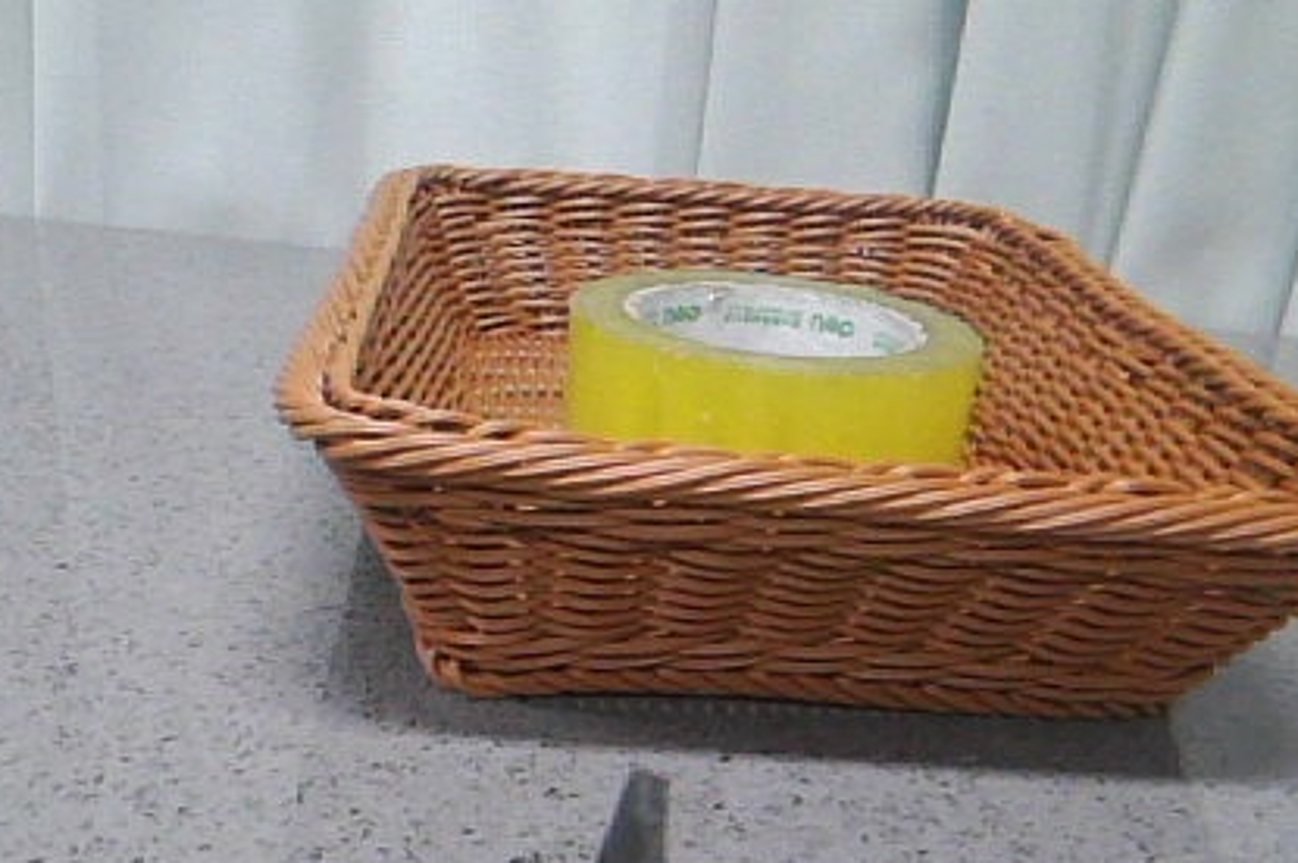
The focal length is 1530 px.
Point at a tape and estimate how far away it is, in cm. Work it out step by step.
Position in the image: (724, 358)
Endpoints: (570, 345), (978, 382)
Size in the image = √((978 − 570)² + (382 − 345)²) = 410 px
Physical size ≈ 10.4 cm
Distance from the camera = focal length × physical size ÷ size in the image = 1530 × 10.4 ÷ 410 = 38.8 cm
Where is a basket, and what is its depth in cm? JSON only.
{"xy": [1155, 498], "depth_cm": 29.2}
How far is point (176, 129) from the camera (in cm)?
73.2
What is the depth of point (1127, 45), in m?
0.727
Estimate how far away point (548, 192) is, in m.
0.583
